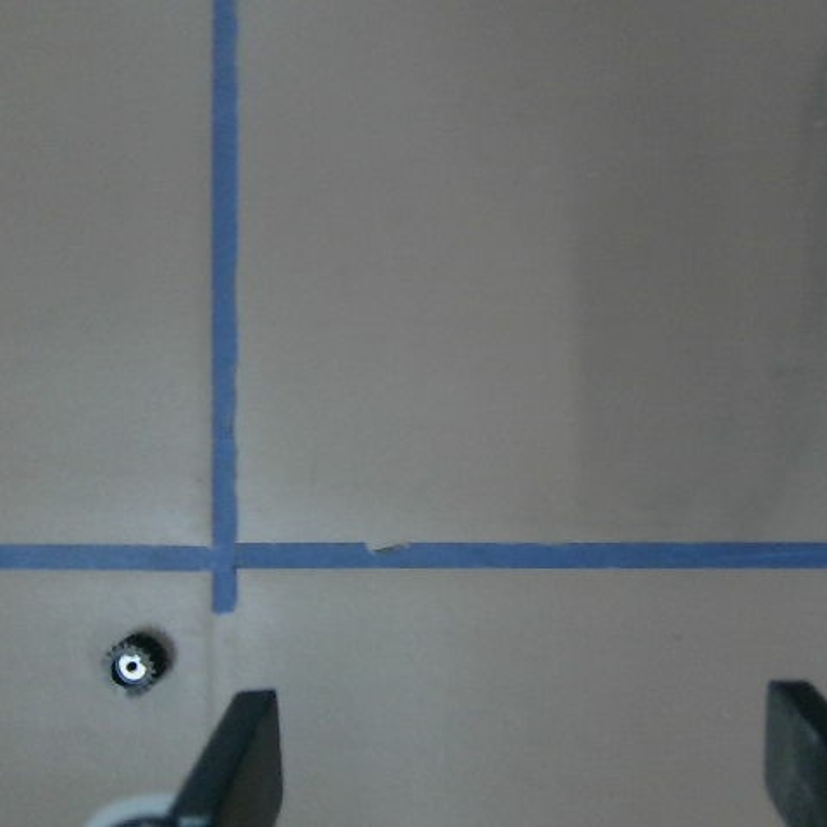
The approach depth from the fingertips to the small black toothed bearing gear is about 13.9 cm.
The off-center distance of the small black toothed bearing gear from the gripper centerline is 13.4 cm left.
